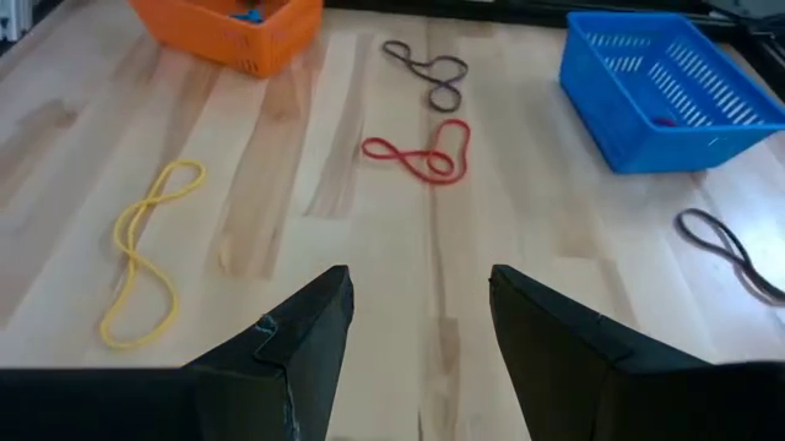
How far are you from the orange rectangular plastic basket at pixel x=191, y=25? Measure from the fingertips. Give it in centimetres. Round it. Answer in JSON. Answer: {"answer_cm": 33}
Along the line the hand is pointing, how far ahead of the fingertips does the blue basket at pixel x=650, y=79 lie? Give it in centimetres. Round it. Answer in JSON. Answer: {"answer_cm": 31}
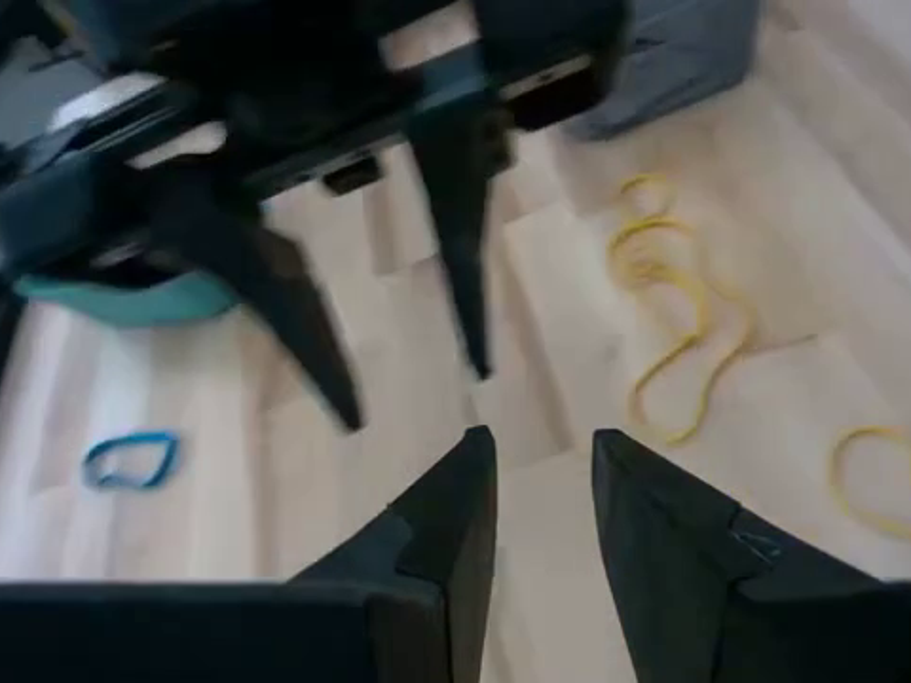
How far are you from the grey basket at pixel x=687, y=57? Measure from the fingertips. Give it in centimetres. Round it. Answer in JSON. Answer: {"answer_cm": 32}
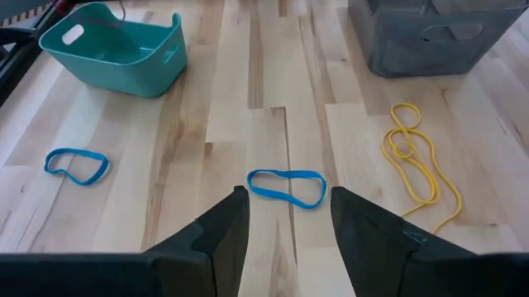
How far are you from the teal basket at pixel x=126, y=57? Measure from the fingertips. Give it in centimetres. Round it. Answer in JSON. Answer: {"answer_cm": 37}
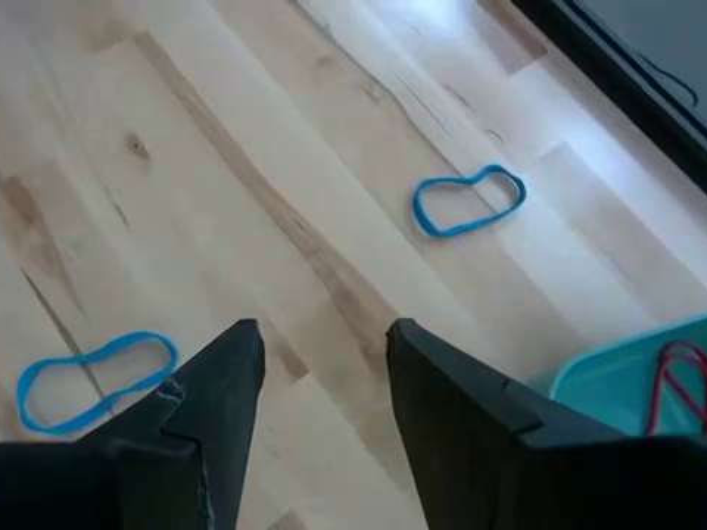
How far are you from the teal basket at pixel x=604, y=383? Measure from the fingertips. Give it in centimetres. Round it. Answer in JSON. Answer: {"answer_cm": 21}
